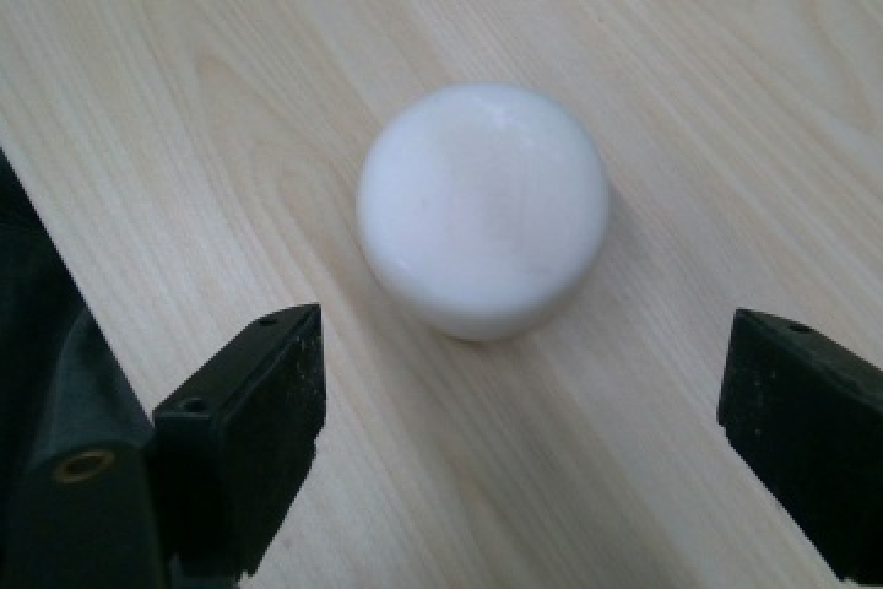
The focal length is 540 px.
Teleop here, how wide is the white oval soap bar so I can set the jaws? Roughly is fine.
0.06 m
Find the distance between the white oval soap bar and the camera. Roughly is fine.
0.13 m
